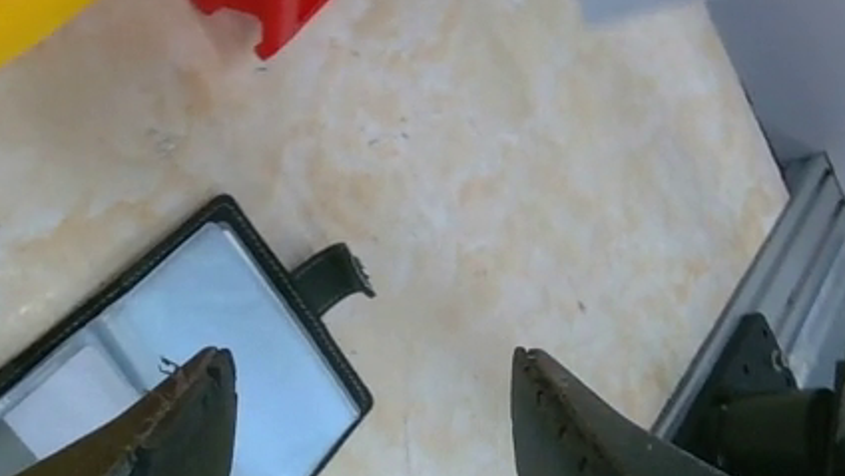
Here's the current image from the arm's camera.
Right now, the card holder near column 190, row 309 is 15.9 centimeters from the gripper tips.
